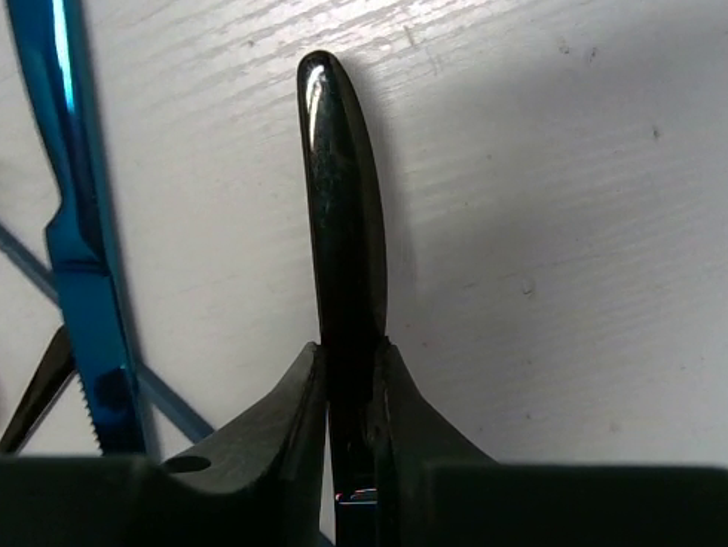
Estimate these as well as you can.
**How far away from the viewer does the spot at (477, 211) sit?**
14.6 cm.

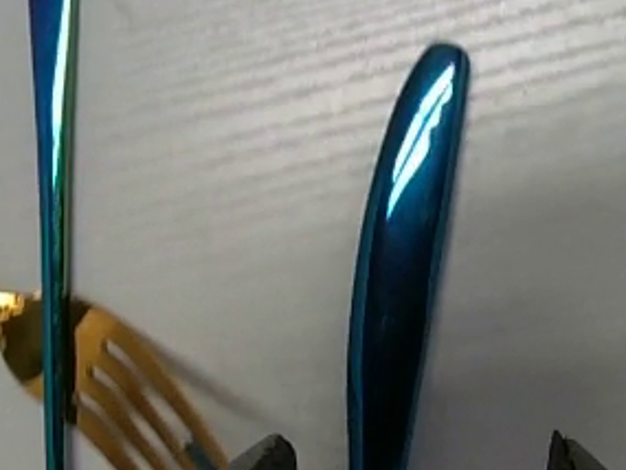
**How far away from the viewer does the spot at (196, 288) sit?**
19.2 cm.

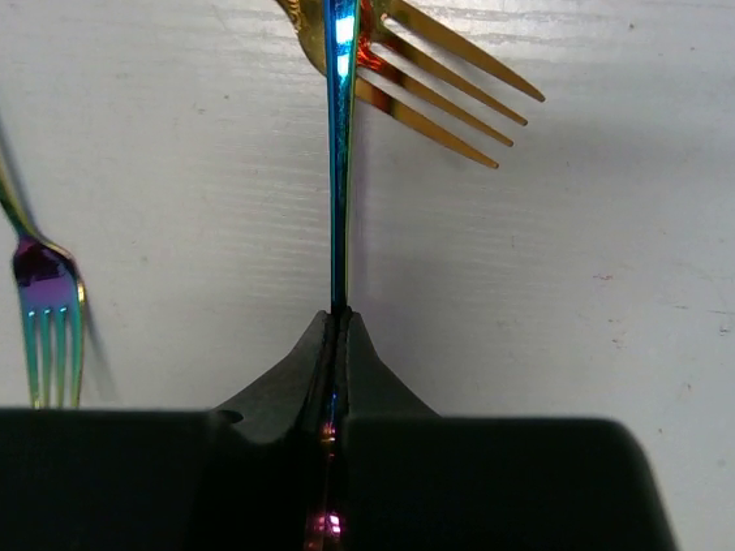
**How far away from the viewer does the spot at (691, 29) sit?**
13.1 cm.

